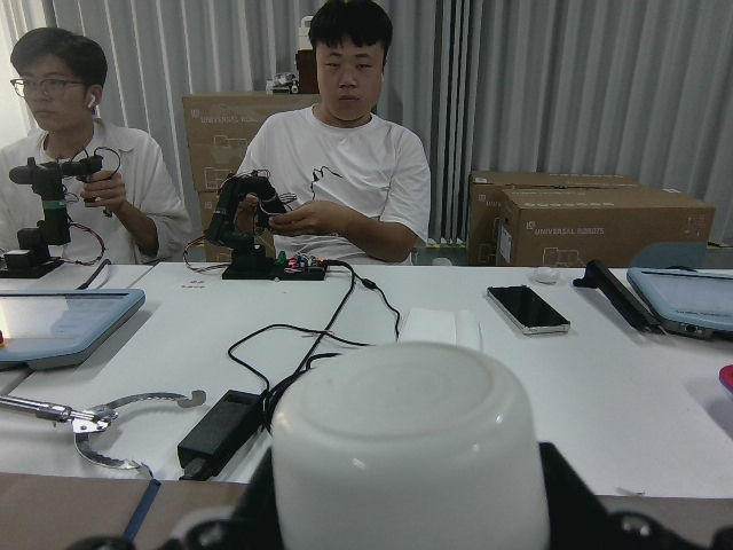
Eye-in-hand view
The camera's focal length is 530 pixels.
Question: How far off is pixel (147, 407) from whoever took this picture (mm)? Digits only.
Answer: 652

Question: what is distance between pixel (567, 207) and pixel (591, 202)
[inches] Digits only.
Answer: 7.4

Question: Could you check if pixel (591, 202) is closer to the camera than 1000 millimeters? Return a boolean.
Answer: False

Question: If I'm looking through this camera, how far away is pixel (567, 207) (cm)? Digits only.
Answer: 245.0

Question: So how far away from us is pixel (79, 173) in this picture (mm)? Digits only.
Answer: 1100

